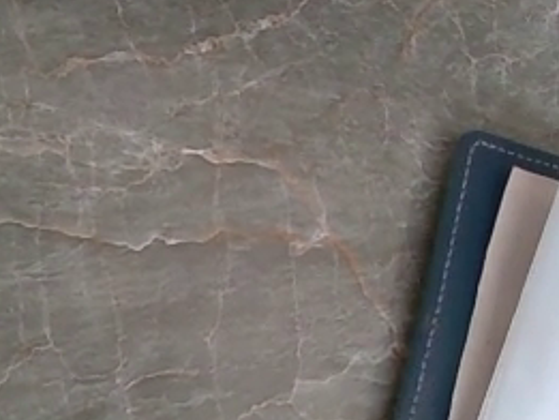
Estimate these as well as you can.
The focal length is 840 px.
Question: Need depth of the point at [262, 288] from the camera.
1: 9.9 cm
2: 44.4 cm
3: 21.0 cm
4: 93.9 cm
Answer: 3

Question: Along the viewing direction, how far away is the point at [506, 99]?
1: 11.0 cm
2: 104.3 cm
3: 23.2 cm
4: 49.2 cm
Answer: 3

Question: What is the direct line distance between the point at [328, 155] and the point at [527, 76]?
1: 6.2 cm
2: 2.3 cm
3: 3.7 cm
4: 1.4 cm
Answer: 1

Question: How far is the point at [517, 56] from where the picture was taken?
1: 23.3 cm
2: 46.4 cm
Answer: 1

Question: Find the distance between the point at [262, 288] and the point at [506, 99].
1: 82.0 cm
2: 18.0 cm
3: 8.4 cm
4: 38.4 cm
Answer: 3

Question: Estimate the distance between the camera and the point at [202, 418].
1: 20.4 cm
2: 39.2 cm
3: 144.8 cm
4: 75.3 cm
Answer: 1

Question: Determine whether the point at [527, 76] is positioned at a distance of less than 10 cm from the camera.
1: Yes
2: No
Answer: 2

